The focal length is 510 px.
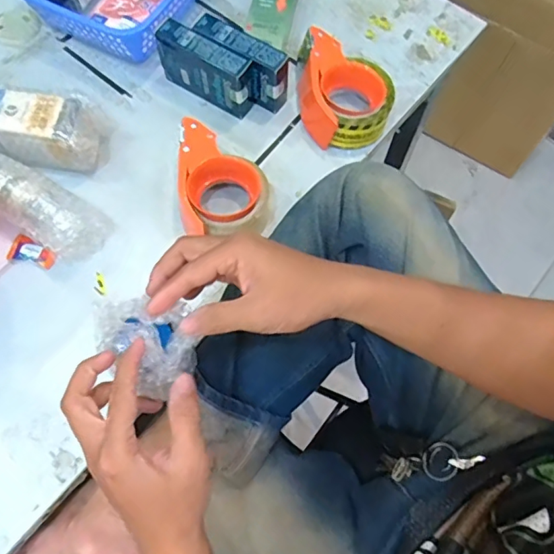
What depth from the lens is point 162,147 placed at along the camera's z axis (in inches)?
25.40

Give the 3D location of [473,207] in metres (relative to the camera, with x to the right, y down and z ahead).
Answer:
(0.580, -0.207, 1.503)

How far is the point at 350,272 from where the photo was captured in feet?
1.320

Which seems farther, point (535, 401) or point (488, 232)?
point (488, 232)

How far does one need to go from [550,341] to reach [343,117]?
35.6cm

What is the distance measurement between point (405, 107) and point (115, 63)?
397mm

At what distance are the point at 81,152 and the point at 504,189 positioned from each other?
1.300 metres

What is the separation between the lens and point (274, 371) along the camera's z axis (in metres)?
0.535

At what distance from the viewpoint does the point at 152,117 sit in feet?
2.174

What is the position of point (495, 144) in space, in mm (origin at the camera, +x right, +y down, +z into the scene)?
(695, -422, 1609)

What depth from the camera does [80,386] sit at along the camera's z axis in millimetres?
387

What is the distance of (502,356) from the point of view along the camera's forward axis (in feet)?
1.352

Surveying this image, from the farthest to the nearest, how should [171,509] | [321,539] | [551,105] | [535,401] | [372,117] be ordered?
[551,105], [372,117], [321,539], [535,401], [171,509]

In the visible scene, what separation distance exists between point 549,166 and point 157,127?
4.333 feet

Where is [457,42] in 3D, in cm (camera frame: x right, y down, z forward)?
(25.8, -33.4, 71.7)

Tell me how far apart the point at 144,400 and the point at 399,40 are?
58.7cm

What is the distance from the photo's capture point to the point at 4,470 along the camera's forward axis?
0.516m

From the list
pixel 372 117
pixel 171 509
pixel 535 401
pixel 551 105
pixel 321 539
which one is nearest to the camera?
pixel 171 509

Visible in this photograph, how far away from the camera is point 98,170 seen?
63.4cm

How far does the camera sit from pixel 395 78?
691 mm

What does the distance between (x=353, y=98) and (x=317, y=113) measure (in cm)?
6.2

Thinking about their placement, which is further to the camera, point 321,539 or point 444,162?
point 444,162

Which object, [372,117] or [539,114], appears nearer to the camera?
[372,117]
